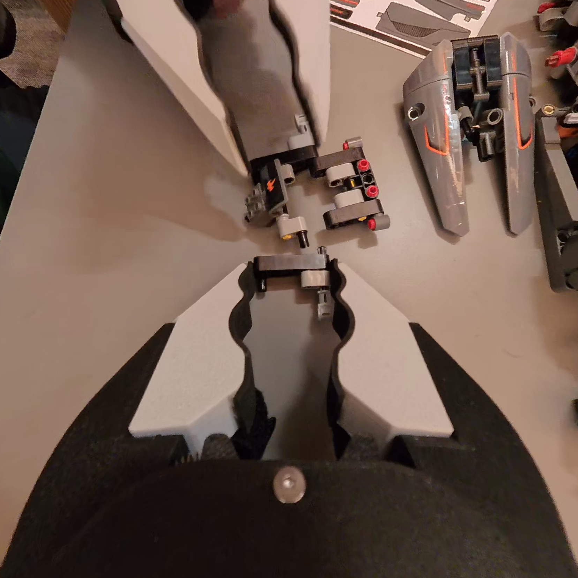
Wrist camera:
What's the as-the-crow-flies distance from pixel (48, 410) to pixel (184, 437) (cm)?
14.1 centimeters

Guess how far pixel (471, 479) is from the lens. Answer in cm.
5.3 centimeters

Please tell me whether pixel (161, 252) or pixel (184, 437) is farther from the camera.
pixel (161, 252)

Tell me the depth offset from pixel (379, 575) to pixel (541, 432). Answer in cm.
9.1 centimeters

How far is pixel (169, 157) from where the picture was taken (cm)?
17.8 centimeters

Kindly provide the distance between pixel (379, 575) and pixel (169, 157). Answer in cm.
20.6 centimeters

